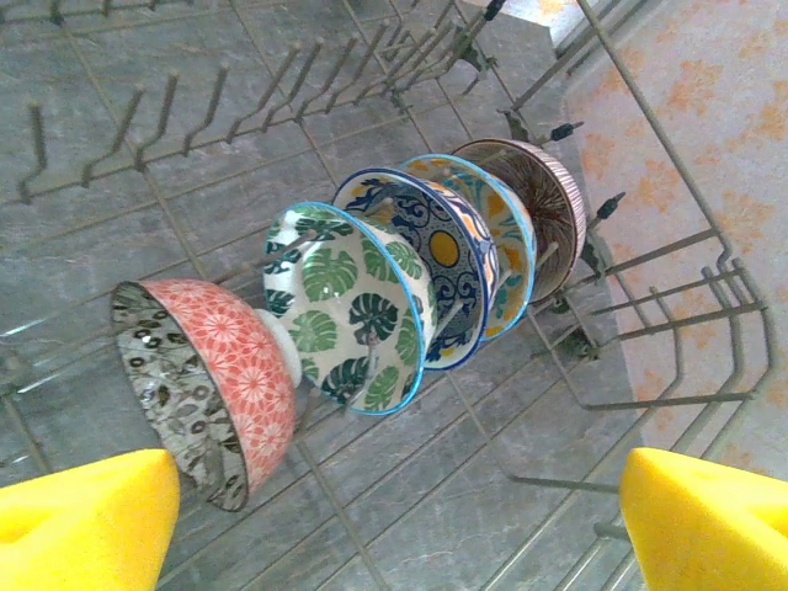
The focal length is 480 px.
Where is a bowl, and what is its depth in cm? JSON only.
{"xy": [203, 363], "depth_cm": 18.0}
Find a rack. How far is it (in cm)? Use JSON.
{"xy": [387, 60], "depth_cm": 43.5}
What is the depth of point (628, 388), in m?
0.442
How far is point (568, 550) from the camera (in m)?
0.367
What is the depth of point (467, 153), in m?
0.308
